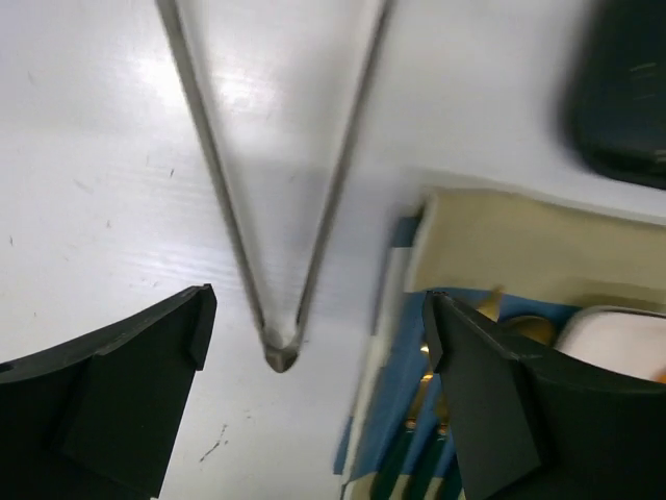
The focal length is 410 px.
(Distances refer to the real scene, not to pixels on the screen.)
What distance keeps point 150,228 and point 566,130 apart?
23.5cm

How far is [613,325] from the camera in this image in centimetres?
24.2

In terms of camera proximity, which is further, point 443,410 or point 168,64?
point 443,410

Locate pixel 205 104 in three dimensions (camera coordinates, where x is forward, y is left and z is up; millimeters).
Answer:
(211, 66, 77)

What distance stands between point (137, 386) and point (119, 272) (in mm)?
162

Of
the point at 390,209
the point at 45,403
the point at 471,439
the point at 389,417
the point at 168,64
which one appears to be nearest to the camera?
the point at 45,403

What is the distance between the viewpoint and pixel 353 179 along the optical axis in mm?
230

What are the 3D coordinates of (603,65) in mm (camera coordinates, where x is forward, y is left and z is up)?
(217, -145, 101)

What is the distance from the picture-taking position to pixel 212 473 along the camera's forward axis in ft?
0.98

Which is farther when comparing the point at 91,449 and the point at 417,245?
the point at 417,245

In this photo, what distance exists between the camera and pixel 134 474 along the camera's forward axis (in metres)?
0.10

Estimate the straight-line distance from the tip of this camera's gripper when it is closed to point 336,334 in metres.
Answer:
0.12

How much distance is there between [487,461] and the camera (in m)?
0.10

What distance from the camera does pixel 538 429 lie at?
0.234 ft

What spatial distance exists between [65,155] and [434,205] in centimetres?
19.8

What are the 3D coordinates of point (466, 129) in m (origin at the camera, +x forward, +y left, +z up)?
(0.224, -0.074, 0.068)

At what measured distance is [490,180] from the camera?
0.23 m

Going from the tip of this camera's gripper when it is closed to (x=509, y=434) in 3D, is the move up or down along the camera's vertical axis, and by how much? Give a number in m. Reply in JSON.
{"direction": "down", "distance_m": 0.020}

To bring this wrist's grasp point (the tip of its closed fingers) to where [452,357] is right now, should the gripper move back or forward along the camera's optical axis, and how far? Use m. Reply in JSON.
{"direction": "back", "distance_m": 0.027}

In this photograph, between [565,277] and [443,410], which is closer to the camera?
[565,277]

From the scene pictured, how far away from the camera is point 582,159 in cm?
21.5

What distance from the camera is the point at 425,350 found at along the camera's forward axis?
26.5 cm

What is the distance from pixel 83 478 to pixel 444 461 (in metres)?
0.28

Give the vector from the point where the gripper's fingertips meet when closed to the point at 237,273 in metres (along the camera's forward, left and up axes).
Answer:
(0.096, 0.051, 0.005)

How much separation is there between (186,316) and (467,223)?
0.16 m

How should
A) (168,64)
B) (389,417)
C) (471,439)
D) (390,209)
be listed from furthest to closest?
(389,417)
(390,209)
(168,64)
(471,439)

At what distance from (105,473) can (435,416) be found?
0.801 feet
